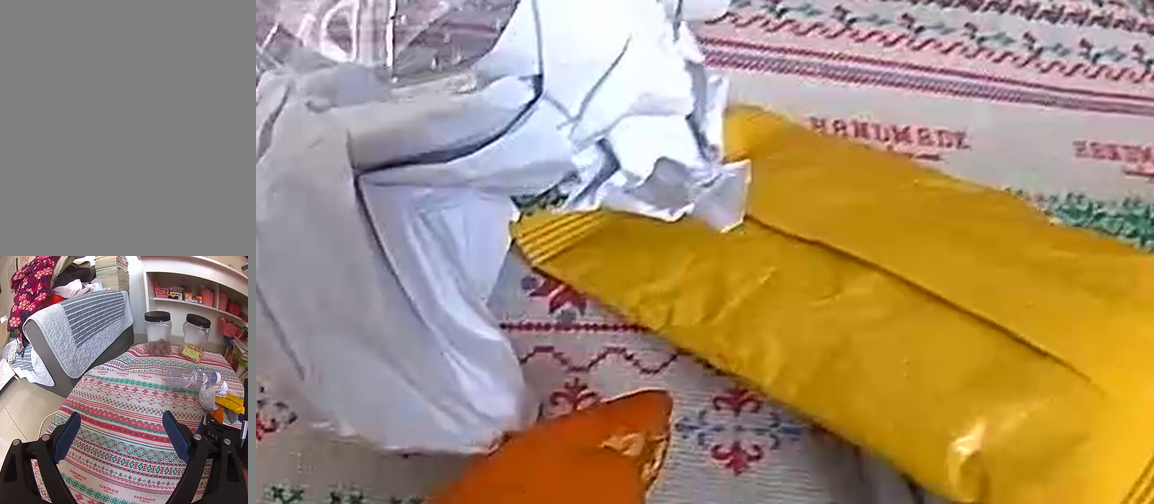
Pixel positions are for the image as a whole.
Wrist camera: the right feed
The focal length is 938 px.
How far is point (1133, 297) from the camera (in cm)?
12.9
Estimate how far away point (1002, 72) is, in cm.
22.7
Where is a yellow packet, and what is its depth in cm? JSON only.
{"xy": [934, 340], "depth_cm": 13.2}
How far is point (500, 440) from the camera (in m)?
0.137
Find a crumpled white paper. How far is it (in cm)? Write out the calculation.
Location: (434, 204)
Edge pixels: (260, 377), (658, 2)
Apparent span = √((658 − 260)² + (377 − 2)²) = 547 px
Real span ≈ 7.6 cm
Depth = focal length × real span / apparent span = 938 × 7.6 / 547 = 13.0 cm
